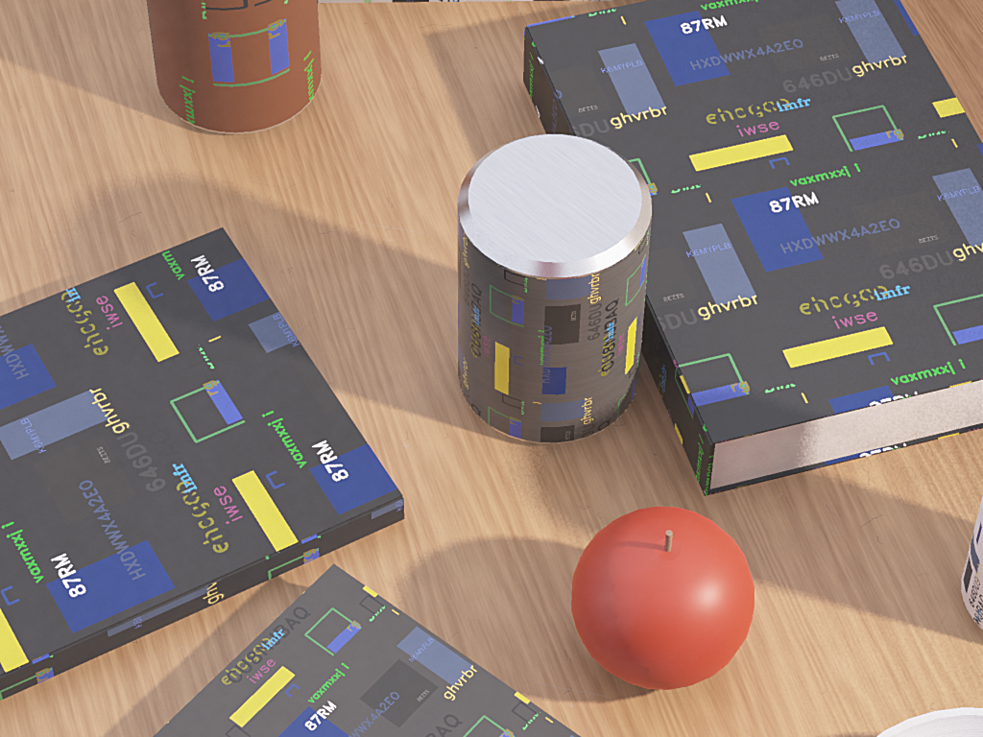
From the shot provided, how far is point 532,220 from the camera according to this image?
0.995 metres

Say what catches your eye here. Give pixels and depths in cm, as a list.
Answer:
- can (551, 287): 98.7 cm

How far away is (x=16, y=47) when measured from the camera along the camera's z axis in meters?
1.208

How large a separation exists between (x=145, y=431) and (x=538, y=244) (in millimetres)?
182

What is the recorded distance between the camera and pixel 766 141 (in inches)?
44.35

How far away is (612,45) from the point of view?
1.162m

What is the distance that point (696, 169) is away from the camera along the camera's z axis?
3.661 ft

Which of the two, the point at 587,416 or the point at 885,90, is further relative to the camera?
the point at 885,90

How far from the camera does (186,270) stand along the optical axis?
3.623 ft

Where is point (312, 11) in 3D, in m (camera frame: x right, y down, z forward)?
(-0.078, -0.155, 1.148)

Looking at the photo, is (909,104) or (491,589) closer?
(491,589)

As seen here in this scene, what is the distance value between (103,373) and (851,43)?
360mm

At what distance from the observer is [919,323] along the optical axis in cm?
106.3

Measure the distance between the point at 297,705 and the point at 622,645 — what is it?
12.2 centimetres

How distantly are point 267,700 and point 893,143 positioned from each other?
1.209 feet

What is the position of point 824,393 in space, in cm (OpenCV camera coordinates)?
(13.1, 1.0, 104.0)

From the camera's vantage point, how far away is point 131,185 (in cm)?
115.5

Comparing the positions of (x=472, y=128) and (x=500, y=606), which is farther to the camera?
(x=472, y=128)
